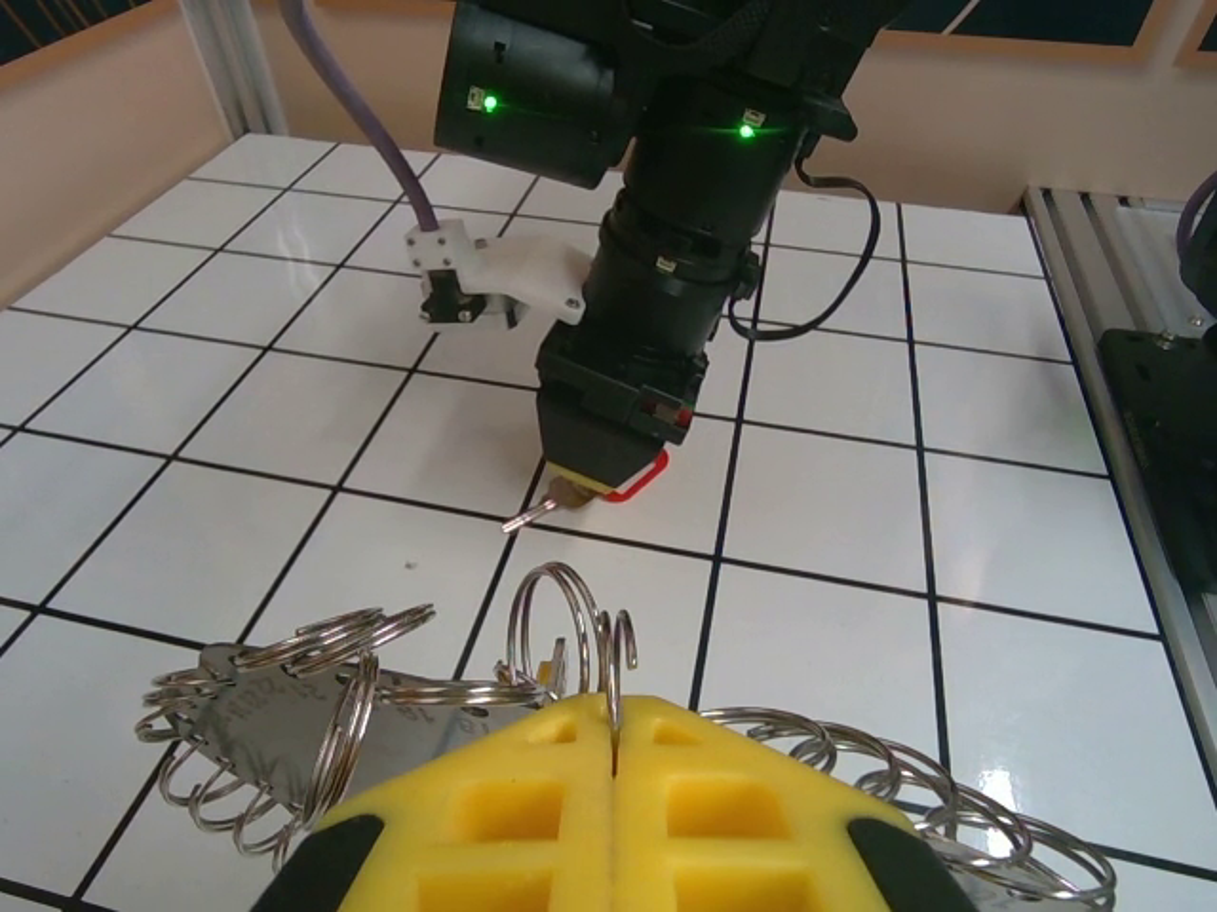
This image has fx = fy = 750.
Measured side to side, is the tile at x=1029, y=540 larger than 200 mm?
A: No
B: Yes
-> A
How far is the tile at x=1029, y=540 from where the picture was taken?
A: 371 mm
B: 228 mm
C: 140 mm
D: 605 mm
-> A
